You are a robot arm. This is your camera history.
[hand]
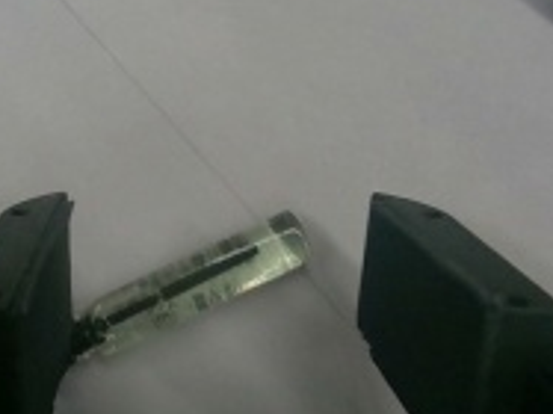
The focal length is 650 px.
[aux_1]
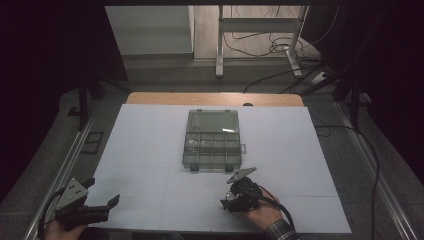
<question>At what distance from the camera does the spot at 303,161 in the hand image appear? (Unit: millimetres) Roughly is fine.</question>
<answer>roughly 130 millimeters</answer>
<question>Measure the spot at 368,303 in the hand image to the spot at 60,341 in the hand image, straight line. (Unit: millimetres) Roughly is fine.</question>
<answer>roughly 45 millimeters</answer>
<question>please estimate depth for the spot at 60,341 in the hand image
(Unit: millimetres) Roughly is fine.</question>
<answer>roughly 86 millimeters</answer>
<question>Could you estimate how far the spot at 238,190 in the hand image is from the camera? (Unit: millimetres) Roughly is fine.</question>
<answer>roughly 127 millimeters</answer>
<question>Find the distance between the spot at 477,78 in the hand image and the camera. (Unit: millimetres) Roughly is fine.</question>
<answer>roughly 137 millimeters</answer>
